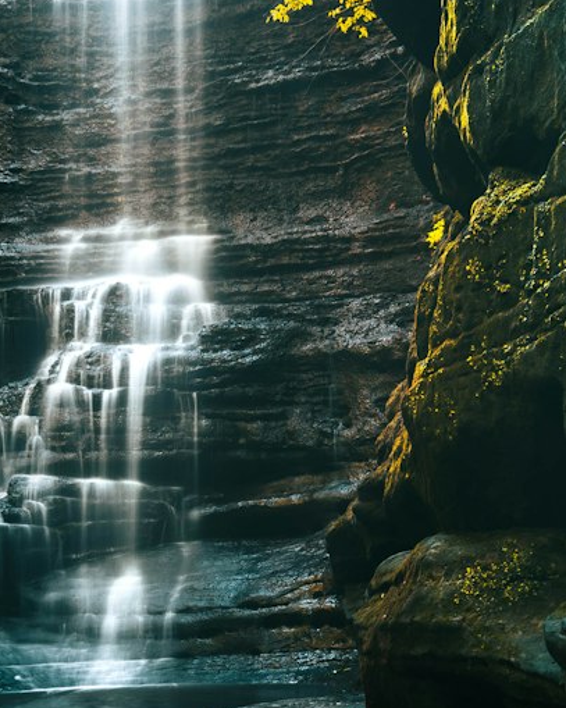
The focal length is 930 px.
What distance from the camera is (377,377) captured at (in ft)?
67.1

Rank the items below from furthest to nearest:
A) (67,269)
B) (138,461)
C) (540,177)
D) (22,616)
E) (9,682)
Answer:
(67,269), (138,461), (22,616), (9,682), (540,177)

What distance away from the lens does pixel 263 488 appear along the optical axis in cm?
1909

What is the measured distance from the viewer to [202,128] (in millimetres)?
26835

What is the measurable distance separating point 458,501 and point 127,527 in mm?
12217

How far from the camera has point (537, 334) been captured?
5814 millimetres

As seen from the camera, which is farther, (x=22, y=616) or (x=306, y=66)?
(x=306, y=66)

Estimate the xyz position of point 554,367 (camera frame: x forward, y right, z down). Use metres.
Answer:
(5.64, 1.57, 0.09)

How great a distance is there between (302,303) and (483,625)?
17.5 metres

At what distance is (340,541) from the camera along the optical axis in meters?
13.1

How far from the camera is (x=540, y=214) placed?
604cm

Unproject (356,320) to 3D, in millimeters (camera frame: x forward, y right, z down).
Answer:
(21491, 1615, -739)

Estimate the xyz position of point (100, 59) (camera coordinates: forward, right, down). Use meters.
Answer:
(28.14, -5.59, -8.91)

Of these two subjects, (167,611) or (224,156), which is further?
(224,156)

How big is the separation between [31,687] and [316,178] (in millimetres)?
16238

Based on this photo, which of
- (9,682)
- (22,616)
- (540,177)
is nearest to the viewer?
(540,177)

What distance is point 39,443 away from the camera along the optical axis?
771 inches

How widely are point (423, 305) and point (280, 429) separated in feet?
39.4

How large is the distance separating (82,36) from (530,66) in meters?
24.4

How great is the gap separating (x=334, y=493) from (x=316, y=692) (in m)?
7.02

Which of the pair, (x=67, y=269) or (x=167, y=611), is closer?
(x=167, y=611)

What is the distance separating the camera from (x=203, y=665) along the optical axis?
1354cm

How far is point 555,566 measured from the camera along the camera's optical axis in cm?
529
